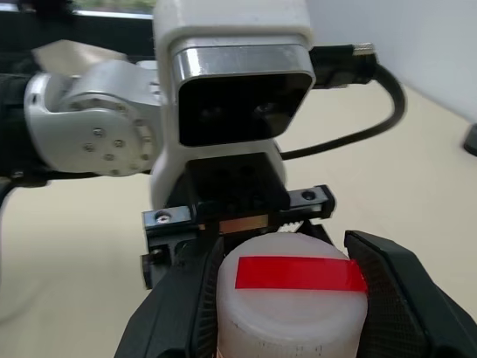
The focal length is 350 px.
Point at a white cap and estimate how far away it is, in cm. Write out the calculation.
Location: (291, 306)
Endpoints: (217, 315), (365, 315)
Apparent size = 365 - 217 = 148 px
Actual size ≈ 3.4 cm
Distance from the camera = focal length · actual size / apparent size = 350 · 3.4 / 148 = 8.0 cm
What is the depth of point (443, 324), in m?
0.062
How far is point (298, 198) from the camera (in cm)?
15.1
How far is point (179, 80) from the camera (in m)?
0.094
